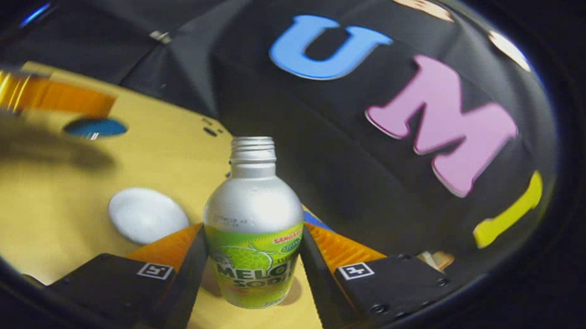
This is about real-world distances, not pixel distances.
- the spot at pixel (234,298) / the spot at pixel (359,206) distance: 43 cm
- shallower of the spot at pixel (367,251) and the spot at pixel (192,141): the spot at pixel (367,251)
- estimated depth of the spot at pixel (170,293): 6 cm
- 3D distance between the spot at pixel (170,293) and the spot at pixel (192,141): 48 cm
